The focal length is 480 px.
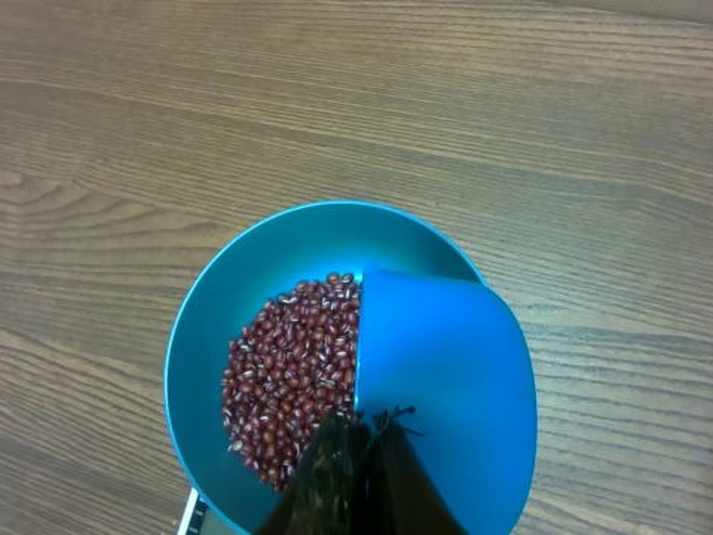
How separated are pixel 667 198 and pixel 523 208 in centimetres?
10.0

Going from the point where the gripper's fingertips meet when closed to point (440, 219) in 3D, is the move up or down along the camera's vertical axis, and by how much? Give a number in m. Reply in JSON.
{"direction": "up", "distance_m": 0.069}

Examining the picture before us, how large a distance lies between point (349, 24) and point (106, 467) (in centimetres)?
38.9

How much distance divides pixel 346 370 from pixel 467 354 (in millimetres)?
174

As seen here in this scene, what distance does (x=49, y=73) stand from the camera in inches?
17.38

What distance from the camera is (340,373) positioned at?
0.902ft

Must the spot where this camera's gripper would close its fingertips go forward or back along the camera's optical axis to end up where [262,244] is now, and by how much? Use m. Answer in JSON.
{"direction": "forward", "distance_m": 0.168}

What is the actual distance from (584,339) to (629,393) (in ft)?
0.136

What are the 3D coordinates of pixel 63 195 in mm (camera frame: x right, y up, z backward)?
(-239, 59, -400)

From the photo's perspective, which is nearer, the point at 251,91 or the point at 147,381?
the point at 147,381

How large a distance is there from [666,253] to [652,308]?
41 millimetres

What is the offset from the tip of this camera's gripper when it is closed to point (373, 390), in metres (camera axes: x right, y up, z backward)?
(0.001, 0.008, -0.008)

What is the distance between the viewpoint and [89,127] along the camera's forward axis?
41.7 centimetres

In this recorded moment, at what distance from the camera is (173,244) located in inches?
14.67

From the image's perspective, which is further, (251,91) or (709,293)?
(251,91)

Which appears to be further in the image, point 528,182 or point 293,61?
point 293,61

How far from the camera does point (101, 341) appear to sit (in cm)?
35.8

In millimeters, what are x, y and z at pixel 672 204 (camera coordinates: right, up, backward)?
(221, 44, -327)

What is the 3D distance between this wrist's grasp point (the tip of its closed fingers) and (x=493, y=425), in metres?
0.029

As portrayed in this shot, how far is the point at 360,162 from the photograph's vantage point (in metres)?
0.370

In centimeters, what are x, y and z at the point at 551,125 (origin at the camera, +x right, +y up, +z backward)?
(14.8, 10.7, -35.7)

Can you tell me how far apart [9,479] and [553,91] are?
1.584ft

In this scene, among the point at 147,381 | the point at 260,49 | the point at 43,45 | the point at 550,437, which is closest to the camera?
the point at 550,437

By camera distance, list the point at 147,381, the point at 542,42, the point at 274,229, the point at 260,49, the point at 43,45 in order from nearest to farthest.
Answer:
the point at 274,229 < the point at 147,381 < the point at 542,42 < the point at 260,49 < the point at 43,45

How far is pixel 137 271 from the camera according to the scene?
1.214 ft

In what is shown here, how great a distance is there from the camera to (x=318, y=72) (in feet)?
1.314

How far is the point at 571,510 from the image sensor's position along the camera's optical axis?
0.283 m
